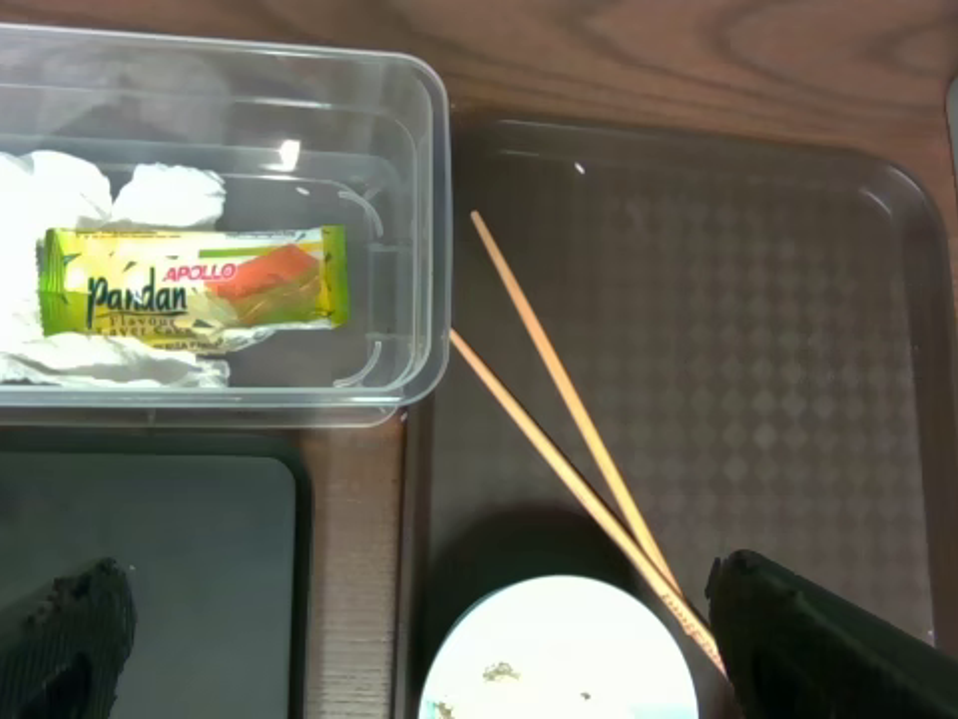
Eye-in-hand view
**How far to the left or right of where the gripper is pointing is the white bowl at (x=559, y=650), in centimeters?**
6.8 cm to the right

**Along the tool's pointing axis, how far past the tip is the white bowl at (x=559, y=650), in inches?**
~5.6 in

